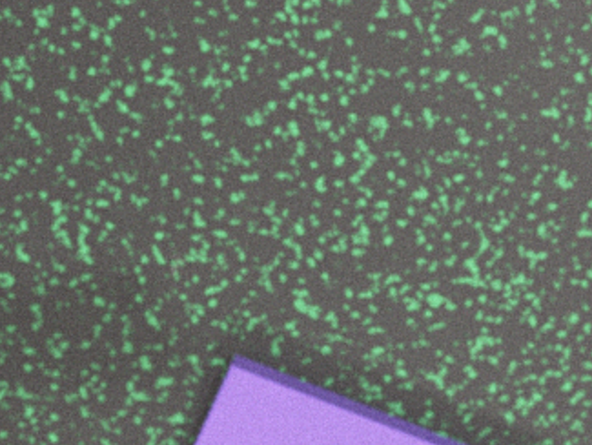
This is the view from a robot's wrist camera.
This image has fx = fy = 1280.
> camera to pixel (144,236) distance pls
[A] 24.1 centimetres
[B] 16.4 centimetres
[A] 24.1 centimetres
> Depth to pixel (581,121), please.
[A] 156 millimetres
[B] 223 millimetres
[B] 223 millimetres
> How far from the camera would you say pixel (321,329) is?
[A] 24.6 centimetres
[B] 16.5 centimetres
[A] 24.6 centimetres
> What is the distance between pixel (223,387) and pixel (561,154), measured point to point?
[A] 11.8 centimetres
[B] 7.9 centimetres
[B] 7.9 centimetres
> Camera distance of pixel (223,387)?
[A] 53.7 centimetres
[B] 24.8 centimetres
[B] 24.8 centimetres
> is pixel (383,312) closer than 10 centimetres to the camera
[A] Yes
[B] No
[B] No
